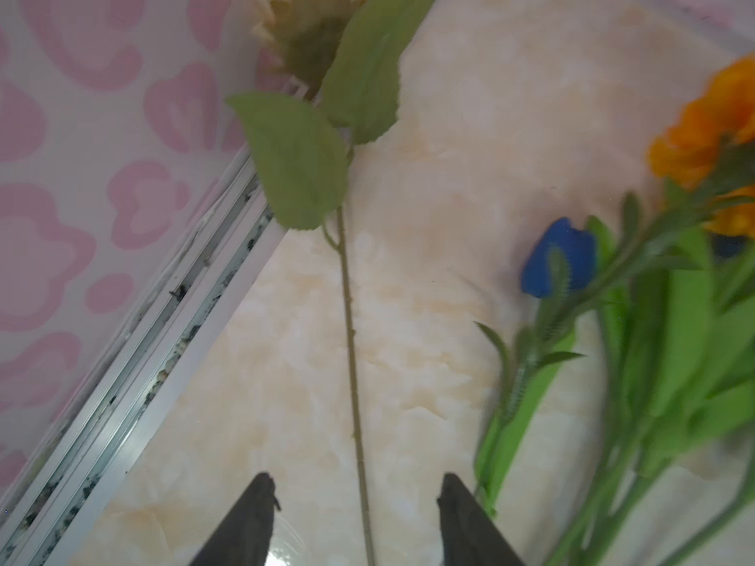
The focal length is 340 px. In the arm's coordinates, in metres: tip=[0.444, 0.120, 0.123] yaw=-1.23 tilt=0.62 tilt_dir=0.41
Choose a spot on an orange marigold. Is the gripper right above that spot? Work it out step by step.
Orange marigold: pixel (749, 99)
Spot straight below the gripper: (359, 419)
Gap right in the image ≈ 0.160 m
Gap up in the image ≈ 0.130 m
Image right, in the arm's axes = (cos(yaw), sin(yaw)) = (cos(-1.23), sin(-1.23)) = (0.334, -0.942)
Image up, in the arm's axes = (-sin(yaw), cos(yaw)) = (0.942, 0.334)
Move = gap right × image right + gap up × image up = 0.160 × (0.334, -0.942) + 0.130 × (0.942, 0.334) = (0.176, -0.107) m
Target = tip + move = (0.444, 0.120) + (0.176, -0.107) = (0.620, 0.013) m
Distance to move = √(0.176² + (-0.107)²) = 0.206 m
Lined up (within 0.02 m)? 0.206 ≥ 0.02, so no
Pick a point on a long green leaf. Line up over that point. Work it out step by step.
Long green leaf: pixel (297, 147)
Spot straight below the gripper: (359, 419)
Gap right in the image ≈ -0.034 m
Gap up in the image ≈ 0.148 m
Image right, in the arm's axes = (cos(yaw), sin(yaw)) = (cos(-1.23), sin(-1.23)) = (0.334, -0.942)
Image up, in the arm's axes = (-sin(yaw), cos(yaw)) = (0.942, 0.334)
Move = gap right × image right + gap up × image up = -0.034 × (0.334, -0.942) + 0.148 × (0.942, 0.334) = (0.128, 0.081) m
Target = tip + move = (0.444, 0.120) + (0.128, 0.081) = (0.572, 0.201) m
Distance to move = √(0.128² + 0.081²) = 0.151 m
Lined up before moving (within 0.02 m)? 0.151 ≥ 0.02, so no
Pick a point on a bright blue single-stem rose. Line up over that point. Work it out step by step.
Bright blue single-stem rose: pixel (575, 241)
Spot straight below the gripper: (359, 419)
Gap right in the image ≈ 0.117 m
Gap up in the image ≈ 0.091 m
Image right, in the arm's axes = (cos(yaw), sin(yaw)) = (cos(-1.23), sin(-1.23)) = (0.334, -0.942)
Image up, in the arm's axes = (-sin(yaw), cos(yaw)) = (0.942, 0.334)
Move = gap right × image right + gap up × image up = 0.117 × (0.334, -0.942) + 0.091 × (0.942, 0.334) = (0.125, -0.080) m
Target = tip + move = (0.444, 0.120) + (0.125, -0.080) = (0.569, 0.040) m
Distance to move = √(0.125² + (-0.080)²) = 0.148 m
Lined up before moving (within 0.02 m)? 0.148 ≥ 0.02, so no
